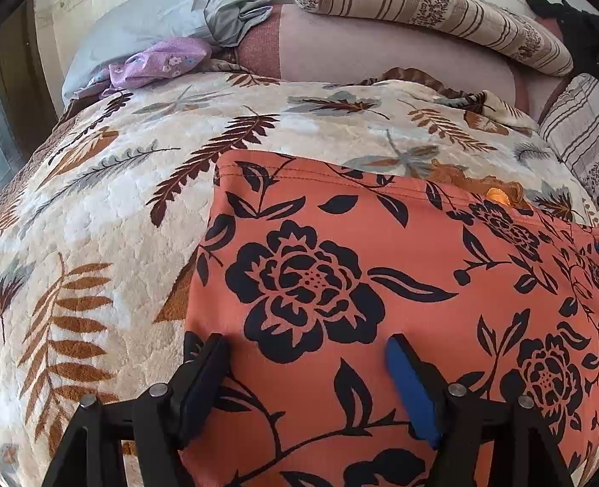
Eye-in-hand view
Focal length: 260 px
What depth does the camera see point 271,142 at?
approx. 27.1 cm
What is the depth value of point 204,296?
approx. 11.7 cm
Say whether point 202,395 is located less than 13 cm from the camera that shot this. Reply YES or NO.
YES
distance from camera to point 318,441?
approx. 7.8 cm
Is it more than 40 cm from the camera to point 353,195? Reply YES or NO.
NO
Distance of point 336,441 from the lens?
approx. 7.8 cm
